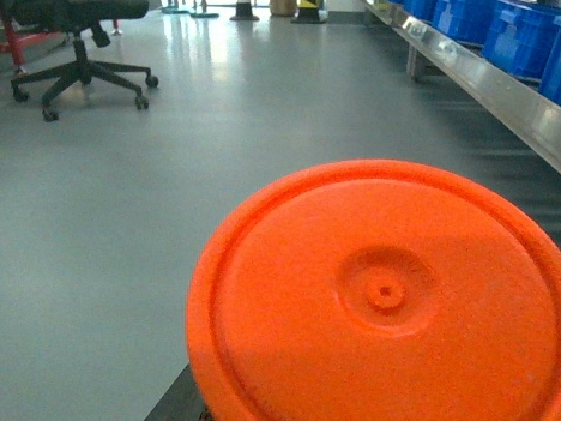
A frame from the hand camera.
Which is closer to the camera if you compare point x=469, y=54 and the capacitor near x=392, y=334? capacitor near x=392, y=334
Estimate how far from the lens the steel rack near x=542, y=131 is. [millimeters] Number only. 970
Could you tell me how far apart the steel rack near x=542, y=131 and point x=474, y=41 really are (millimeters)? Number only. 730
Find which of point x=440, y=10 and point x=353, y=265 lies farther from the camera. point x=440, y=10
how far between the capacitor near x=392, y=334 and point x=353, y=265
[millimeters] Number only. 10
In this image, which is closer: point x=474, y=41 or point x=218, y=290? point x=218, y=290
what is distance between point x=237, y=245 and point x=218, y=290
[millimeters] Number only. 7
